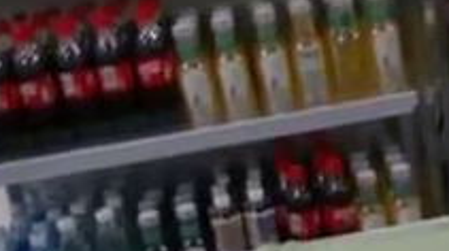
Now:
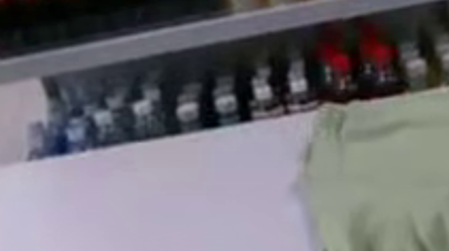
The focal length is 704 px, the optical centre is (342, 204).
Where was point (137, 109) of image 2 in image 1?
[99, 216]
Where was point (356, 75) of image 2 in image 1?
[310, 184]
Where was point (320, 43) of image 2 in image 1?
[276, 154]
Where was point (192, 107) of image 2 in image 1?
[153, 214]
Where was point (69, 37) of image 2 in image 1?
[35, 148]
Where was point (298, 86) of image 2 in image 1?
[255, 194]
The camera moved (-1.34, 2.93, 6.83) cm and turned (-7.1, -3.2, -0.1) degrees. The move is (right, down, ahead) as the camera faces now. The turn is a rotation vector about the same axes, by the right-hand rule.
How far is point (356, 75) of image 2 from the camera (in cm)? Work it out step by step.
In image 1: (310, 184)
Lens distortion: small
With the camera's turn undone = (310, 184) rotated by (7.1, 3.2, 0.1) degrees = (349, 96)
Parallax in y = 96 - 75 = 21 px
Pixels from centre = 96 - 204 = -108 px
Depth = (focal length * move down - pixels from centre * move ahead) / parallax = (704 * 2.93 - (-108) * 6.83) / 21 = (2062.72 - (-737.64)) / 21 = 2800.36 / 21 = 133.4 cm
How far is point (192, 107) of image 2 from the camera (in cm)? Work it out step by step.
In image 1: (153, 214)
Lens distortion: small
With the camera's turn undone = (153, 214) rotated by (7.1, 3.2, 0.1) degrees = (194, 127)
Parallax in y = 127 - 107 = 20 px
Pixels from centre = 127 - 204 = -77 px
Depth = (focal length * move down - pixels from centre * move ahead) / parallax = (704 * 2.93 - (-77) * 6.83) / 20 = (2062.72 - (-525.91)) / 20 = 2588.63 / 20 = 129.4 cm
